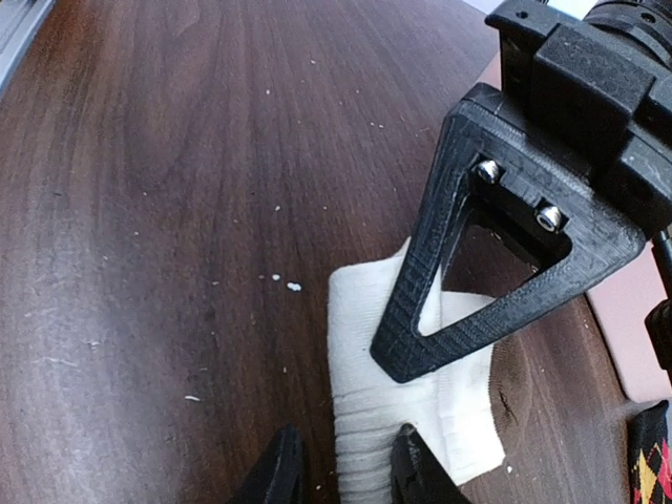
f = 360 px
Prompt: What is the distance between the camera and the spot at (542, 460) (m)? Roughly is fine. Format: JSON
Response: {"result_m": 0.13}

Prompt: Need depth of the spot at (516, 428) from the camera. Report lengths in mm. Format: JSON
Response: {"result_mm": 134}

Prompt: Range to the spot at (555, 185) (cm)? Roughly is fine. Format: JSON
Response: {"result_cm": 8}

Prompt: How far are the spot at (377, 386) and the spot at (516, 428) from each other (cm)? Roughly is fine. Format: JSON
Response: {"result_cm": 9}

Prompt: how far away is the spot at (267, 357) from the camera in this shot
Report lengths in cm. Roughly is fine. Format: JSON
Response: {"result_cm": 11}

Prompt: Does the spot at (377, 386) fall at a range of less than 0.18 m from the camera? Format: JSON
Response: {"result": true}

